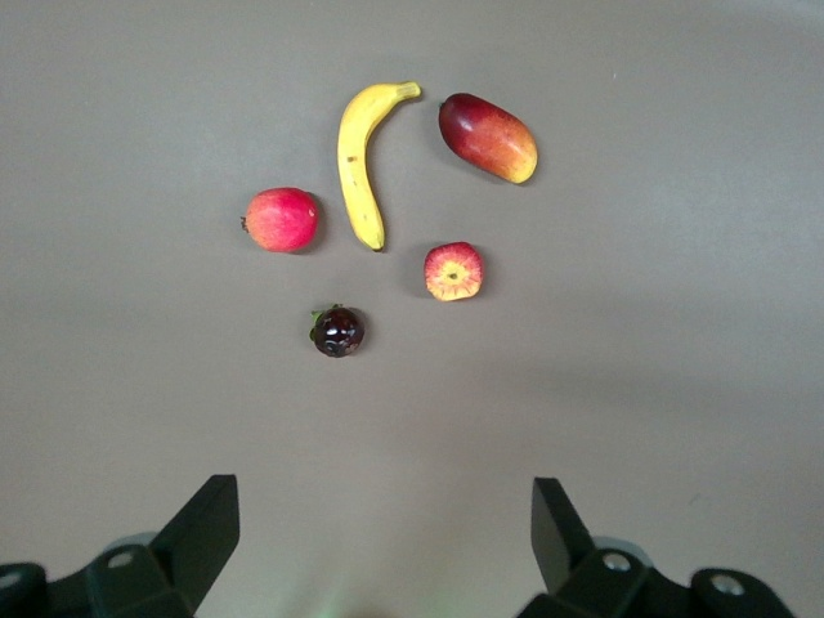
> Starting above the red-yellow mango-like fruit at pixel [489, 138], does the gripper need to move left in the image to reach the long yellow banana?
yes
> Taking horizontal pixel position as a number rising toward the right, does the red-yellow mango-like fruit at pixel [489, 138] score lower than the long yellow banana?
no
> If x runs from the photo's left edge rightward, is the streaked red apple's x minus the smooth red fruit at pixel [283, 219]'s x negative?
no
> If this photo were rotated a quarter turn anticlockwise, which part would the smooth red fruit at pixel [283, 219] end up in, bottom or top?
bottom
